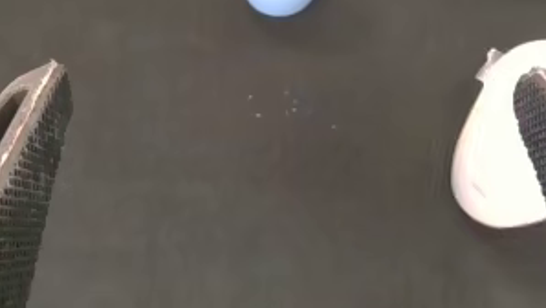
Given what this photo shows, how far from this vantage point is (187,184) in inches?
14.71

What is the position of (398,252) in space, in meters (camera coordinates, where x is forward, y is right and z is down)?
(0.357, 0.073, 0.057)

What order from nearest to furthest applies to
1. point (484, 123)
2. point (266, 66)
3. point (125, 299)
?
point (484, 123), point (125, 299), point (266, 66)

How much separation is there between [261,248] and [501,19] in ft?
0.780

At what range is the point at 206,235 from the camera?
0.360 metres

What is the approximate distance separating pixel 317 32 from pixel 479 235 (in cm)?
17.4

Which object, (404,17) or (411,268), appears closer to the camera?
(411,268)

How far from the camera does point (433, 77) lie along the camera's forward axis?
40.6cm

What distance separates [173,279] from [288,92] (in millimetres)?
144

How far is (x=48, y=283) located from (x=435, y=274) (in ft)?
0.741

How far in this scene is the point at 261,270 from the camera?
35.1 centimetres

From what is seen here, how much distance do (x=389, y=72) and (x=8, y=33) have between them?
0.914ft

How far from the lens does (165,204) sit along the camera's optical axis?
0.368 m

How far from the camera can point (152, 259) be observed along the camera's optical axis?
35.4cm

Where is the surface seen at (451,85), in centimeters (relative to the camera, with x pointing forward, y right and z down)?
(40.3, 12.0, -4.7)

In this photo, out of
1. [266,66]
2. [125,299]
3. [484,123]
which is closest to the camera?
[484,123]

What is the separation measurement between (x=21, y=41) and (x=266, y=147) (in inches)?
7.90

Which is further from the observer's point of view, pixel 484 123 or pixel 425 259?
pixel 425 259

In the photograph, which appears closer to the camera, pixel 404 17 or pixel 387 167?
pixel 387 167

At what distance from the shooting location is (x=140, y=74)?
408mm

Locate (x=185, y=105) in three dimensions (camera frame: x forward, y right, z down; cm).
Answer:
(39.8, -5.9, -3.3)

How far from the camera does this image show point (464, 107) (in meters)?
0.397

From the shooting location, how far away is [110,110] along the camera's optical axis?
1.298ft
